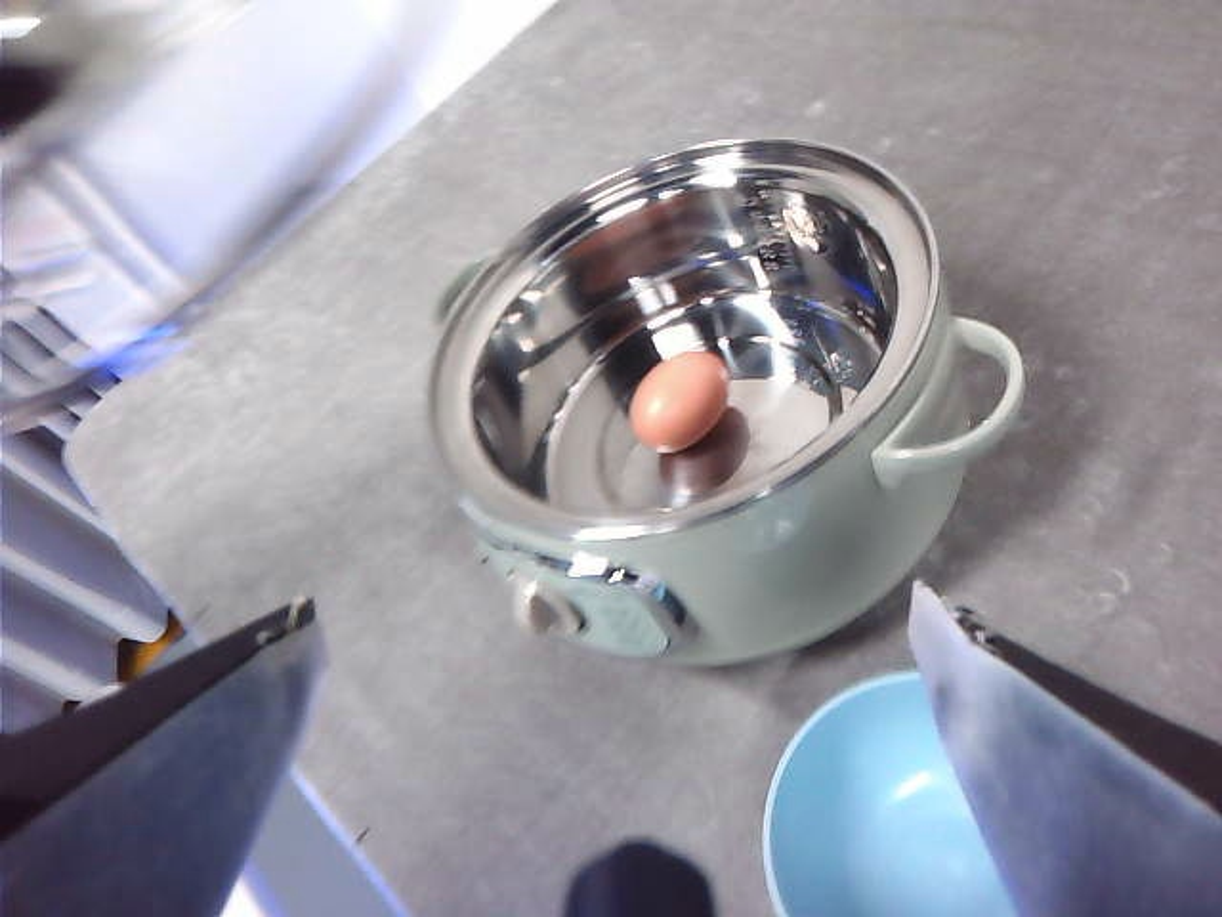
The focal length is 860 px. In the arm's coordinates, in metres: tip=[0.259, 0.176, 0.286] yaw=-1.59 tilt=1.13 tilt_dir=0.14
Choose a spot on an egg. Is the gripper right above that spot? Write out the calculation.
Egg: at (678, 402)
Going straight down, the gripper lands: below the image
Error right in the image ~ -0.029 m
Error up in the image ~ 0.226 m
Image right, in the arm's axes = (cos(yaw), sin(yaw)) = (cos(-1.59), sin(-1.59)) = (-0.019, -1.000)
Image up, in the arm's axes = (-sin(yaw), cos(yaw)) = (1.000, -0.019)
Move = error right * image right + error up * image up = -0.029 * (-0.019, -1.000) + 0.226 * (1.000, -0.019) = (0.227, 0.025) m
Target = tip + move = (0.259, 0.176) + (0.227, 0.025) = (0.486, 0.201) m
Length of the move = sqrt(0.227**2 + 0.025**2) = 0.228 m
Lined up (within 0.02 m)? 0.228 >= 0.02, so no
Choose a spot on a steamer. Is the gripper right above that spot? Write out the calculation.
Steamer: at (764, 554)
Going straight down, the gripper lands: below the image
Error right in the image ~ 0.005 m
Error up in the image ~ 0.121 m
Image right, in the arm's axes = (cos(yaw), sin(yaw)) = (cos(-1.59), sin(-1.59)) = (-0.019, -1.000)
Image up, in the arm's axes = (-sin(yaw), cos(yaw)) = (1.000, -0.019)
Move = error right * image right + error up * image up = 0.005 * (-0.019, -1.000) + 0.121 * (1.000, -0.019) = (0.121, -0.007) m
Target = tip + move = (0.259, 0.176) + (0.121, -0.007) = (0.380, 0.169) m
Length of the move = sqrt(0.121**2 + (-0.007)**2) = 0.121 m
Lined up (within 0.02 m)? 0.121 >= 0.02, so no
